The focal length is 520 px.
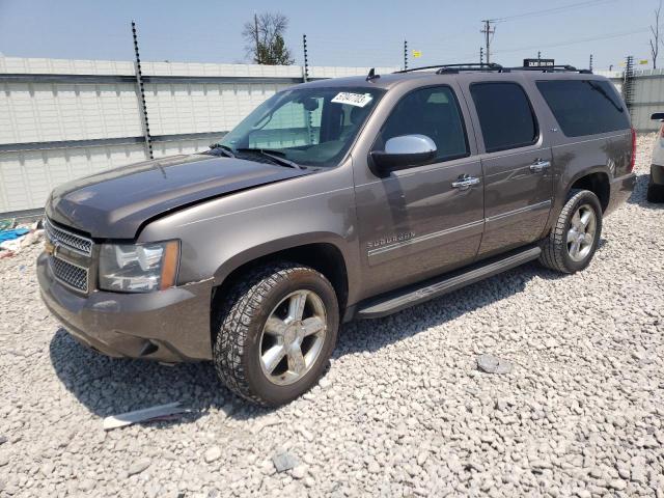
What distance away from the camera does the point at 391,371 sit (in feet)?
11.1

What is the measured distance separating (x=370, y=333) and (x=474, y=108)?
186 centimetres

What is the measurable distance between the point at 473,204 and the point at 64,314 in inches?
108

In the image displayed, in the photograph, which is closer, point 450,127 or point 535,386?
point 535,386

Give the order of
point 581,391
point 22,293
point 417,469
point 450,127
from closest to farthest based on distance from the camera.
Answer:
point 417,469 → point 581,391 → point 450,127 → point 22,293

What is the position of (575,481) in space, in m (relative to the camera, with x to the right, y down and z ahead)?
(1.14, 1.09, 2.42)

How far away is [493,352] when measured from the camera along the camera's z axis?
11.9 ft

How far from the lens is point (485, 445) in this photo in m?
2.68

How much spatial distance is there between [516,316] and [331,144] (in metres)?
2.08

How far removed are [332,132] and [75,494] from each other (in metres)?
2.50

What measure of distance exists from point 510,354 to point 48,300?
9.70ft

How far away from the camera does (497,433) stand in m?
2.77

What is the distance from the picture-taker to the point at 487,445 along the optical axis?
2.68 meters

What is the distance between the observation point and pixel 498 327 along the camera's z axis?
3975 mm

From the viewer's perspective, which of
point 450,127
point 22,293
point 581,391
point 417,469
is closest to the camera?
point 417,469

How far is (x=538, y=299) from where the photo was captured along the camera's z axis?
4484mm

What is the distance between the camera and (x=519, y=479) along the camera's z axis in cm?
245

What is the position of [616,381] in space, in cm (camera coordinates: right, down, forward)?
(176, 82, 321)

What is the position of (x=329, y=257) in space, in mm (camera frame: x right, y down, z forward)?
(-16, 55, 3219)

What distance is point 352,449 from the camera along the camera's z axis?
8.83 ft

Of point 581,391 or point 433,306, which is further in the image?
point 433,306

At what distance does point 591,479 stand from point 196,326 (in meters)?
2.04

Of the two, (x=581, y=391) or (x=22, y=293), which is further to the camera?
(x=22, y=293)
